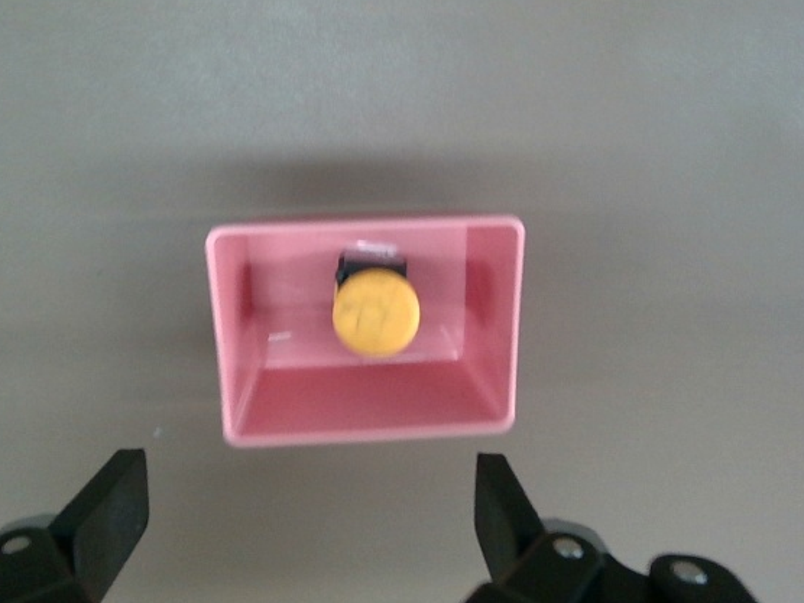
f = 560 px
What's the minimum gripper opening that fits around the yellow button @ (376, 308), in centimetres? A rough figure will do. 4 cm
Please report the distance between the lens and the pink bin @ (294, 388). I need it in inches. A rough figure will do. The pink bin @ (294, 388) sits about 13 in away.
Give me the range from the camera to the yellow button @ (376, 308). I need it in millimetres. Roughly 247 mm from the viewpoint.
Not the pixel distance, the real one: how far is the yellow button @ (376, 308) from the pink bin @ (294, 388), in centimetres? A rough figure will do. approx 10 cm
